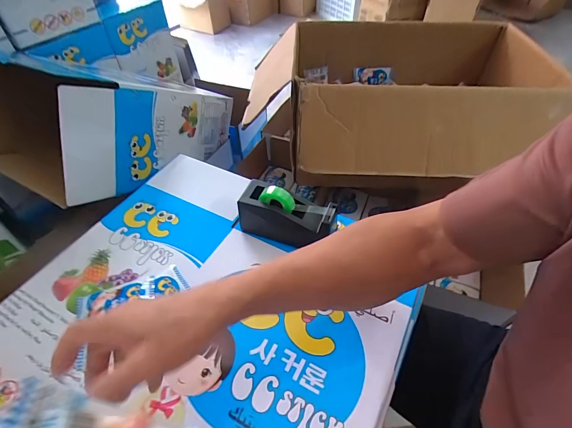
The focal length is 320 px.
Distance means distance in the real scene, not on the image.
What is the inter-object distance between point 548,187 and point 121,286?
0.496 m

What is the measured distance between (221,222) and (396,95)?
0.351 meters

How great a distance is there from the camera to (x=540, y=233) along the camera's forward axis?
24.2cm

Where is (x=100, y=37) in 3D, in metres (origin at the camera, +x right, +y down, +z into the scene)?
(-0.519, -0.495, 0.896)

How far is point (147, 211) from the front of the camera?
1.842ft

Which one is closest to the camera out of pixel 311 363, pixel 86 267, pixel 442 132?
pixel 311 363

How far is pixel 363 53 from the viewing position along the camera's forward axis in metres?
0.881

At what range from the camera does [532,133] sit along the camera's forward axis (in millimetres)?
594

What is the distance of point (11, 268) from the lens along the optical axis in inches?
30.11

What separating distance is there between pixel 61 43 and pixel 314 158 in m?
0.737

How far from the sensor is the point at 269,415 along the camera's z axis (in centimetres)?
35.4

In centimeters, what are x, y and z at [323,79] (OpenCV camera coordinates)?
(10.7, -38.4, 91.0)

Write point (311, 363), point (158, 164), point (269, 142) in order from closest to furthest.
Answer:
point (311, 363) → point (158, 164) → point (269, 142)

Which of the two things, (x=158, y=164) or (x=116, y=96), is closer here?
(x=116, y=96)

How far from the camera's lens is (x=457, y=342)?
46.6cm

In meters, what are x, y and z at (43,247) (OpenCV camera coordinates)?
(-0.614, 0.086, 0.811)

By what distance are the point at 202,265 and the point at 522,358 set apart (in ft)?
1.283

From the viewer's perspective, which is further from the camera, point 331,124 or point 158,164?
point 158,164

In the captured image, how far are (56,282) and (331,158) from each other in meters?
0.493

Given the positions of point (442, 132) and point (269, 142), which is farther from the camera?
point (269, 142)

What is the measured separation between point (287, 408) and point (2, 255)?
2.508 feet

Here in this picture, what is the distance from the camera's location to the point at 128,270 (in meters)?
0.476

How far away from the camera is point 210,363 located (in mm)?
390
